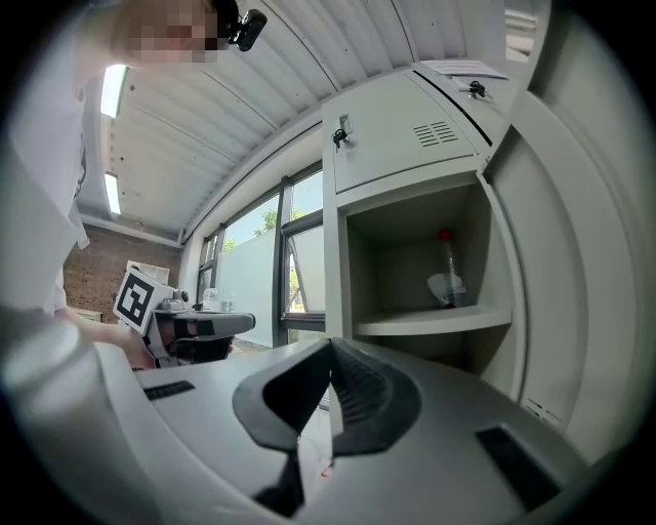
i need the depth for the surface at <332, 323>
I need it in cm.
The depth is 23 cm.
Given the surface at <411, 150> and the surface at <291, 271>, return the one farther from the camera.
The surface at <291, 271>, I'd say.
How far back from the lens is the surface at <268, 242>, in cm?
163 cm from the camera.
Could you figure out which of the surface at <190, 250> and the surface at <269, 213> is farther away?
The surface at <190, 250> lies farther out.
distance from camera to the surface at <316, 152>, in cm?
133 cm, roughly.
